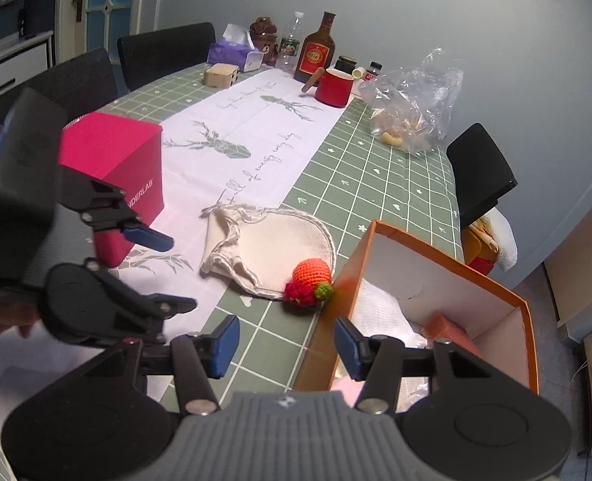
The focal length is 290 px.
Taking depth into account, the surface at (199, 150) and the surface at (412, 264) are 0.372 m apart.
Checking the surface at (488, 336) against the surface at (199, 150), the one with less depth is the surface at (488, 336).
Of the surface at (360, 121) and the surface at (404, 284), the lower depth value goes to the surface at (404, 284).
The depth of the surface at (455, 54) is 0.722 m.
